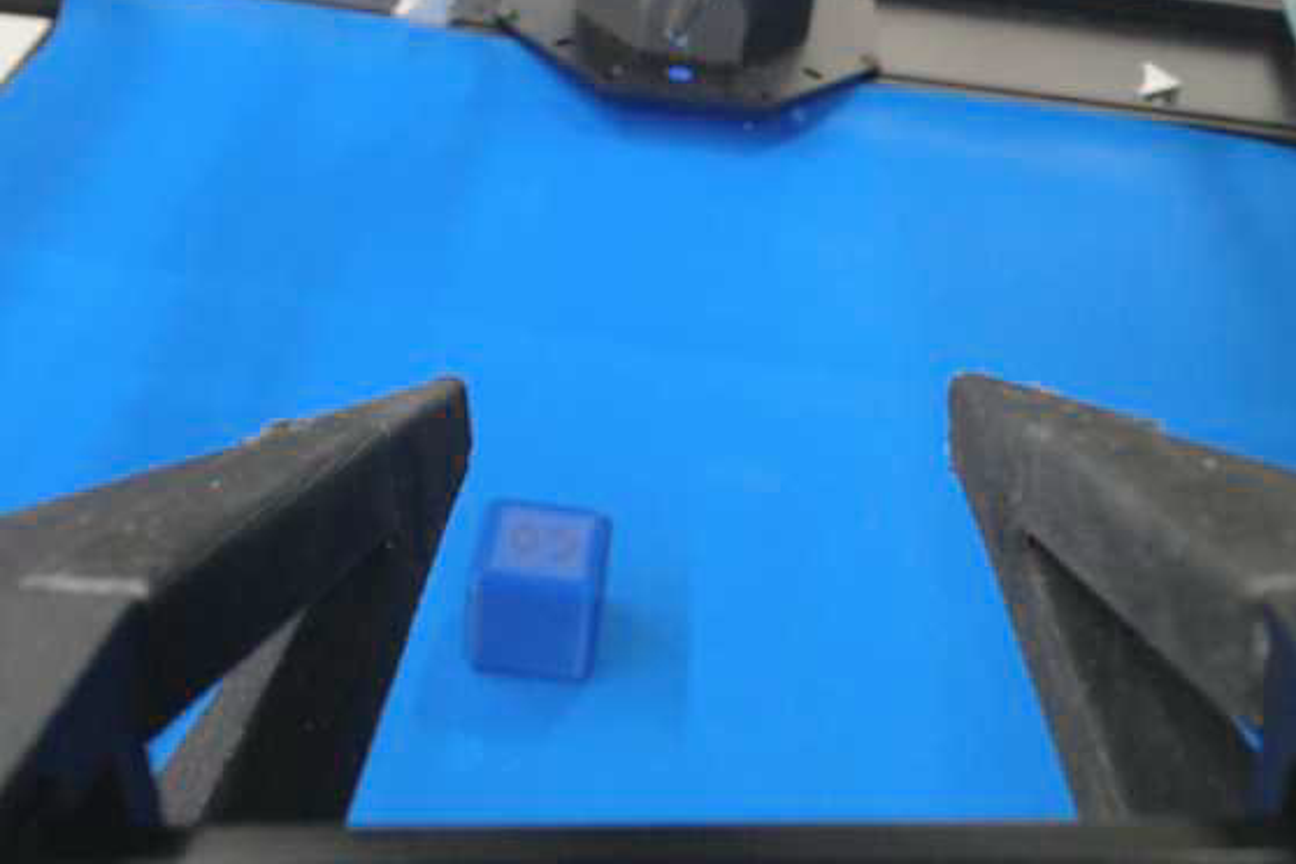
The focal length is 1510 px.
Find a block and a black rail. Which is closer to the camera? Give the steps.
Block: at (537, 588), depth: about 44.1 cm
Black rail: at (1048, 3), depth: about 91.8 cm
Depths: 44.1 < 91.8
Answer: block
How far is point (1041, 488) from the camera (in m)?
0.128
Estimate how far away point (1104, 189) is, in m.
0.748
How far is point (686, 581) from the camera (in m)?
0.512
